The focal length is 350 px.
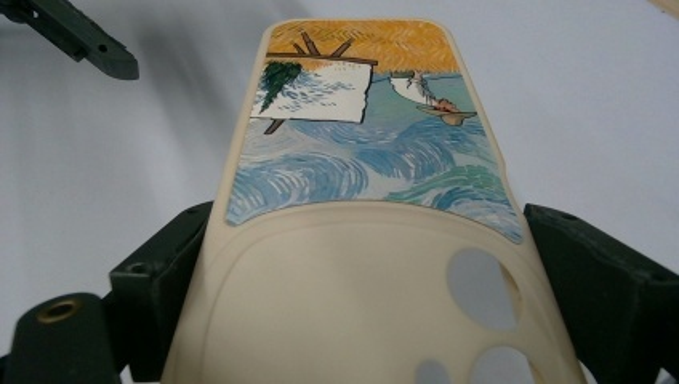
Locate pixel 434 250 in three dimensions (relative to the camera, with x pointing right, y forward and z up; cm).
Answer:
(2.0, 7.2, -1.2)

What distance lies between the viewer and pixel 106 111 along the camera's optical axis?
9.88 inches

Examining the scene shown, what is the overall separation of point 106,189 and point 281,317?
8.21 inches

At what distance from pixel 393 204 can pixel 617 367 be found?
51 mm

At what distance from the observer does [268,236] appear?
0.073 meters

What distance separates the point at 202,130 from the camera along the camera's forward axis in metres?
0.238

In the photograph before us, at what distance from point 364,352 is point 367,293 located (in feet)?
0.035

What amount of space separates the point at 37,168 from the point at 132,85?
85 mm

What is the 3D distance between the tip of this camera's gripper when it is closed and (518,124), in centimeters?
16.7

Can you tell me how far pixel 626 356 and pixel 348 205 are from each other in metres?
0.058

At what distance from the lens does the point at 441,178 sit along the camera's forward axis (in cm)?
8.2

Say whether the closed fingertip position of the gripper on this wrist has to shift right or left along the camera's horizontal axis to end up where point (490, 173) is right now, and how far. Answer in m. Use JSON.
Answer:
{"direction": "right", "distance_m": 0.028}

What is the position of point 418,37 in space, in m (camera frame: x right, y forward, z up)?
(0.030, 0.132, 0.059)

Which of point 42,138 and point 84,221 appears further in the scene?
point 42,138

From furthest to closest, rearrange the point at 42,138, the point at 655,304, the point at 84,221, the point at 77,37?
the point at 42,138 > the point at 84,221 > the point at 77,37 > the point at 655,304

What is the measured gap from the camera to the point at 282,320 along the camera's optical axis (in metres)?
0.065

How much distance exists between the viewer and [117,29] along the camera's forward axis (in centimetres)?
29.4

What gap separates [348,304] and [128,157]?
22.2cm

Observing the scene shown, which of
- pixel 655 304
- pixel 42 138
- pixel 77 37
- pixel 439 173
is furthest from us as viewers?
pixel 42 138

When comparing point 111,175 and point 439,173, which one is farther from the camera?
point 111,175

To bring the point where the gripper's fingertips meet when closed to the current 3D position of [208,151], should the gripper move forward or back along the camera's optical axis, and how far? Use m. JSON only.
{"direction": "forward", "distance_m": 0.117}

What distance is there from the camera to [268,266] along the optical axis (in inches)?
2.75

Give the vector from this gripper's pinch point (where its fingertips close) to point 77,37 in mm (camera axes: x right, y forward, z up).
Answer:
(-115, 28, 69)

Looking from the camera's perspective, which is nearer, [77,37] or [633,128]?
[77,37]

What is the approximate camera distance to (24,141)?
24.2cm

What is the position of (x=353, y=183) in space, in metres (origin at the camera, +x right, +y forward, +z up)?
(0.003, 0.081, 0.002)

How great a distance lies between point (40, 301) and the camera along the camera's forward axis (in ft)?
0.620
